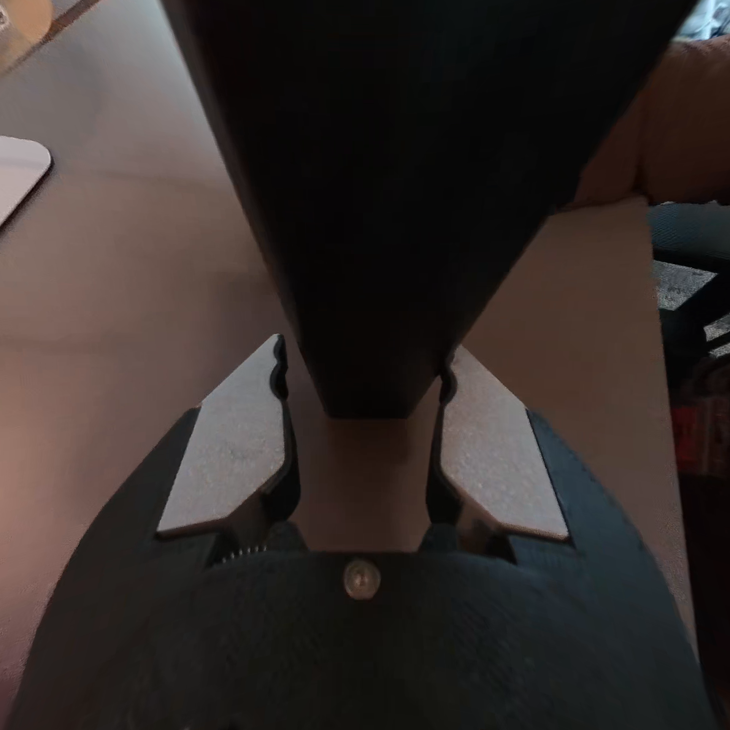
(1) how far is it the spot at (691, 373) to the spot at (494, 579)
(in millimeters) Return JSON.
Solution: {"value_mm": 409}
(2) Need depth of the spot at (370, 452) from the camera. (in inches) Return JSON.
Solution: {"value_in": 6.6}
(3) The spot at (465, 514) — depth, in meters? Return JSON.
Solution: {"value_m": 0.066}
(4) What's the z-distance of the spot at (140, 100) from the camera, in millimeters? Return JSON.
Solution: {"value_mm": 278}
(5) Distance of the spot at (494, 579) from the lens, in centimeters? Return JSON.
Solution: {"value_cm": 5.0}
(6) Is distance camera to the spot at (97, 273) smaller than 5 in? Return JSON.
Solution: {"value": false}
